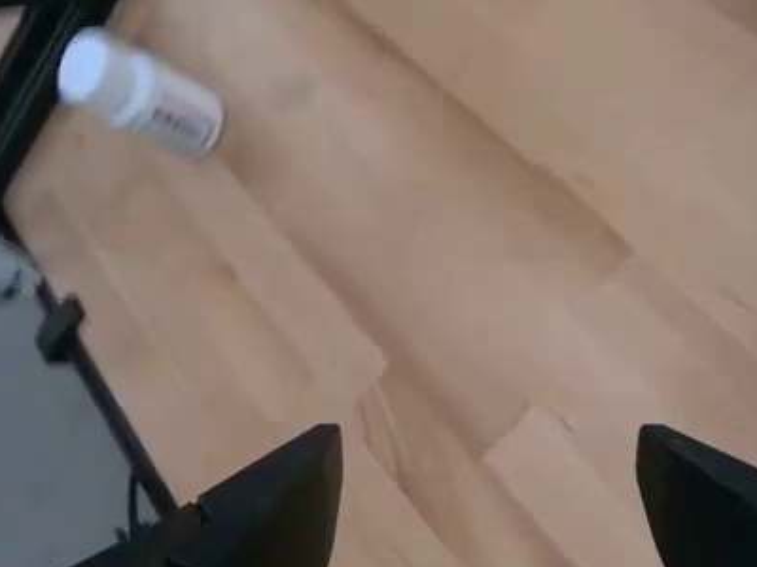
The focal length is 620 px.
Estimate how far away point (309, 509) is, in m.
0.085
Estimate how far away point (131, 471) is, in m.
0.463
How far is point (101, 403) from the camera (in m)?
0.485
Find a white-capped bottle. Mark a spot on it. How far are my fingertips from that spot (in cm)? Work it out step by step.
Where the fingertips would meet: at (496, 447), depth ≈ 10.9 cm
White-capped bottle: at (112, 80), depth ≈ 37.2 cm
Ahead = object depth − fingertip depth = 37.2 − 10.9 = 26.3 cm
Right of the fingertips ≈ -20.7 cm
Down from the fingertips ≈ -17.8 cm
Total distance = √(ahead² + right² + down²) = √(26.3² + (-20.7)² + (-17.8)²) = 37.9 cm
